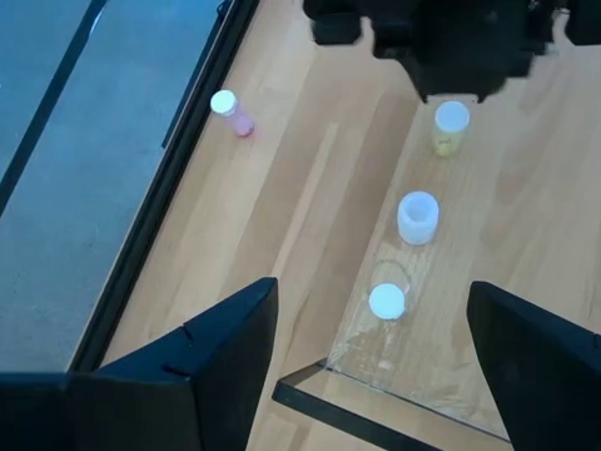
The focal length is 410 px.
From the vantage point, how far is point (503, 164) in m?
0.364

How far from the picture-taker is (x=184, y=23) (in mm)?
1634

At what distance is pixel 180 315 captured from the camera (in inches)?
17.82

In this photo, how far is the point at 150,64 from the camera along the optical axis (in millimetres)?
1623

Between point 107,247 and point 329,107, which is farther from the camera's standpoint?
point 107,247

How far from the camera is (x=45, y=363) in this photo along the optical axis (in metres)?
1.413

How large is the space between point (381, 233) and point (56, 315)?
1434mm

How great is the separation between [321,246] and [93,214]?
1324mm

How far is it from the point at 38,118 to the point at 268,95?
156.9cm

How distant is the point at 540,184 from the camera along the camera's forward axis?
352 mm

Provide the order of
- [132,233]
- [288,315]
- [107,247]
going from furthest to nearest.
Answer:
[107,247]
[132,233]
[288,315]

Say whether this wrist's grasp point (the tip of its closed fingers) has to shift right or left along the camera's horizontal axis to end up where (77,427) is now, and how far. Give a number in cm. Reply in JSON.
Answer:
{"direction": "left", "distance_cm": 4.1}

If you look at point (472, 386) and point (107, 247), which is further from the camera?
point (107, 247)

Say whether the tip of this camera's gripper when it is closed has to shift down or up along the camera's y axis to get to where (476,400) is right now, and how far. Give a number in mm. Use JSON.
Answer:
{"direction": "down", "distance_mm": 126}

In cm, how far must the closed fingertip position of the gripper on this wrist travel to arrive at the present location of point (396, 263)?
26.8

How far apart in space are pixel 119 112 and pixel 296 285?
1.441 m

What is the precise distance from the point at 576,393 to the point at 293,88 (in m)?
0.470

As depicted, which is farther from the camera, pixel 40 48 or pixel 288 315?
pixel 40 48

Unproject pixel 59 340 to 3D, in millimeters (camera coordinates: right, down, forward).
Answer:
(-803, 385, 1422)

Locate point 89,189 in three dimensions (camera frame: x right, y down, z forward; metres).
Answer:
(-0.764, -0.130, 1.548)

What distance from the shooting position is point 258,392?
0.091 m

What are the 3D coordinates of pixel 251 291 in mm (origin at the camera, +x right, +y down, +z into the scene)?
(-11, 15, 96)

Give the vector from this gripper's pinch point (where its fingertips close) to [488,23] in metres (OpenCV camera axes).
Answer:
(0.066, -0.113, 0.070)

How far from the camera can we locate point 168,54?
5.298 ft

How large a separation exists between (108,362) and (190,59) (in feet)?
4.548

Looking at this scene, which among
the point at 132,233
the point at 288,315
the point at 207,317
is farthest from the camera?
the point at 132,233

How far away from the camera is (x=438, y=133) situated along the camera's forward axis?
1.106 ft
